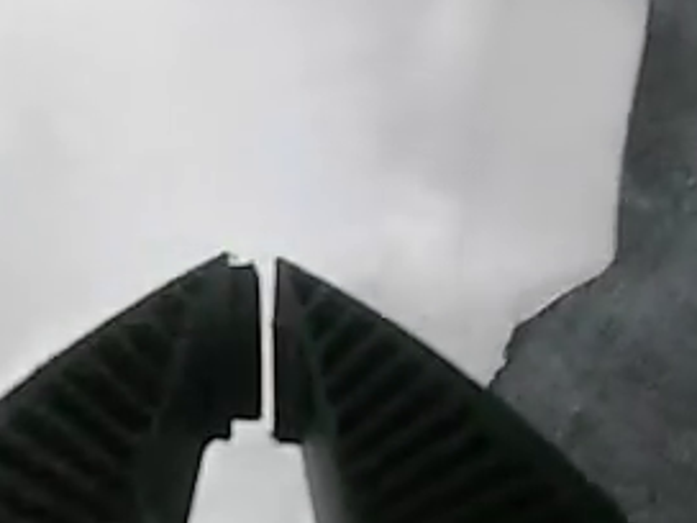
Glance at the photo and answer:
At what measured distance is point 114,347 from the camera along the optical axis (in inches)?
4.57

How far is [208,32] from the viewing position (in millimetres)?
172

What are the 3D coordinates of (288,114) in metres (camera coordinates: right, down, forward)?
(-0.009, -0.023, 0.178)

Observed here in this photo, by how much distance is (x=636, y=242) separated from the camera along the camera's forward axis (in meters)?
0.189

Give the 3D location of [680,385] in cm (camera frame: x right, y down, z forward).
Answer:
(5.6, 2.1, 20.2)

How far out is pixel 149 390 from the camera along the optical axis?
0.365 feet

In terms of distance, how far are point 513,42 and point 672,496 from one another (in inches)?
3.52

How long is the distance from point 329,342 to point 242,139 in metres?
0.068

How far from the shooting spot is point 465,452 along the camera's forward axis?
103 millimetres

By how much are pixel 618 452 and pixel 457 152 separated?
64 millimetres

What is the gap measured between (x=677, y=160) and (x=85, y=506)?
118mm

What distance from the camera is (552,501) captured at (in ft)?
0.319

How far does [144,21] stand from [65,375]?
0.248 feet

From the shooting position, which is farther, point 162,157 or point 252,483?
point 252,483

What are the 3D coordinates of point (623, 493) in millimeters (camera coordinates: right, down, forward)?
(49, 41, 212)

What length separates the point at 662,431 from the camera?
0.206 meters

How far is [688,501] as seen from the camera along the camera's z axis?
21.3cm

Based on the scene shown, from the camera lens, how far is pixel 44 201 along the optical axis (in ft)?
0.605
